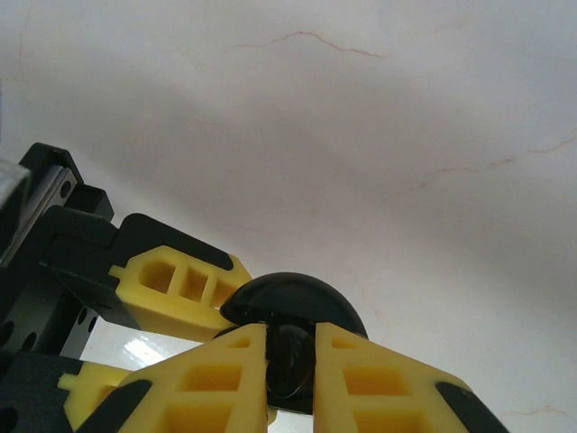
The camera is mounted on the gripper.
(1) Please tell me the depth of point column 308, row 77 as seen from the camera. Report lengths in cm.
Solution: 28.3
(2) Please tell me the depth of point column 123, row 374 as seen from the camera. Report lengths in cm.
Solution: 9.3
(3) Please tell me the depth of point column 398, row 272 as seen from the camera. Report lengths in cm.
Solution: 24.9
(4) Please tell me the depth of point column 84, row 285 as seen from the camera. Report lengths in cm.
Solution: 10.5
(5) Please tell me the depth of point column 193, row 178 as seen from the camera. Report lengths in cm.
Solution: 27.8
(6) Please tell me the depth of point column 439, row 147 as seen from the camera. Report lengths in cm.
Solution: 26.1
